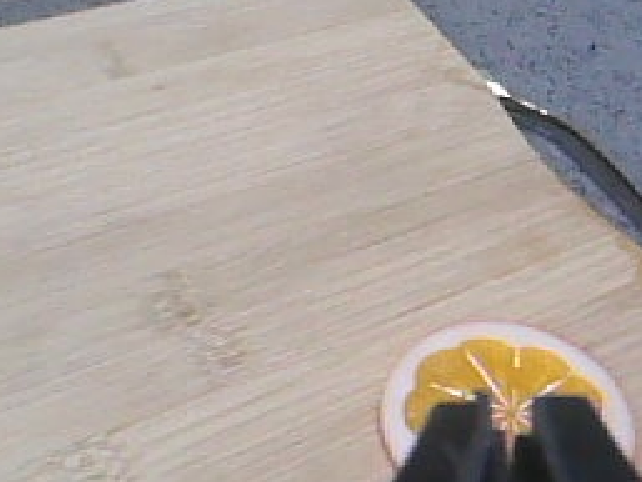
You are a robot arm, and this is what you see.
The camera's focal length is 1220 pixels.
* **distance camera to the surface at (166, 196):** 33 centimeters
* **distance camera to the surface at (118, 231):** 32 centimeters
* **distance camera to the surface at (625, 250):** 32 centimeters
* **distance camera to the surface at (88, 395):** 29 centimeters
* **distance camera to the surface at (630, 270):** 32 centimeters
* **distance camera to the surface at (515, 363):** 29 centimeters
